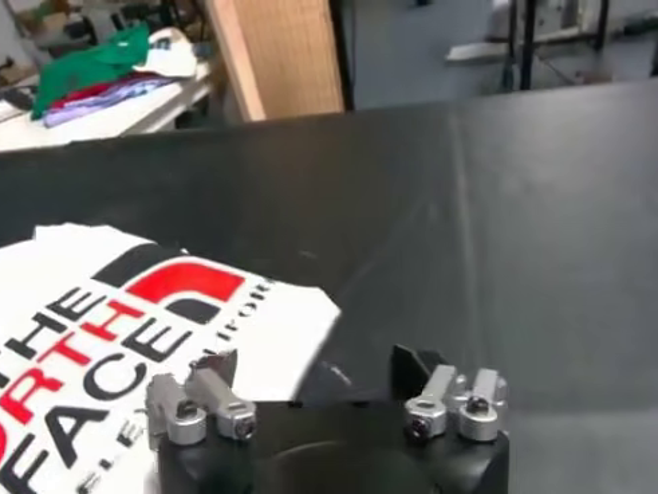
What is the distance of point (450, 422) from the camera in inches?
6.13

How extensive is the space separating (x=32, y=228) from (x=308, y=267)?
13.25 inches

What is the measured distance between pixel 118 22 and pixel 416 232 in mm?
2782

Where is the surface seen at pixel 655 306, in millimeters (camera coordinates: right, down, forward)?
(162, 30, 229)

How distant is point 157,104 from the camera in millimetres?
836

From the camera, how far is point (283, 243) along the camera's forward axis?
13.26 inches

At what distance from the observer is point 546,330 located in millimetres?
230

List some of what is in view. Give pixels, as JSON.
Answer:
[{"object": "shirt", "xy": [66, 336]}]

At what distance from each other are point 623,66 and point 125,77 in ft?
9.05

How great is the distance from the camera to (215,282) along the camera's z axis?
0.30 meters

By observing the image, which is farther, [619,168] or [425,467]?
[619,168]

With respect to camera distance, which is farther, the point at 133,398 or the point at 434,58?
the point at 434,58

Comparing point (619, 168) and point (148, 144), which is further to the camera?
point (148, 144)

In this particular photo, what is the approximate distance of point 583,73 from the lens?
8.606 ft

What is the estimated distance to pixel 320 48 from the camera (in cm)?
178.8

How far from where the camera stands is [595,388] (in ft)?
0.66

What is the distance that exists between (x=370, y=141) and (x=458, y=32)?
391.4 cm

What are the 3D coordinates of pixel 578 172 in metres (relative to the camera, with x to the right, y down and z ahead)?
(0.181, -0.054, 0.335)
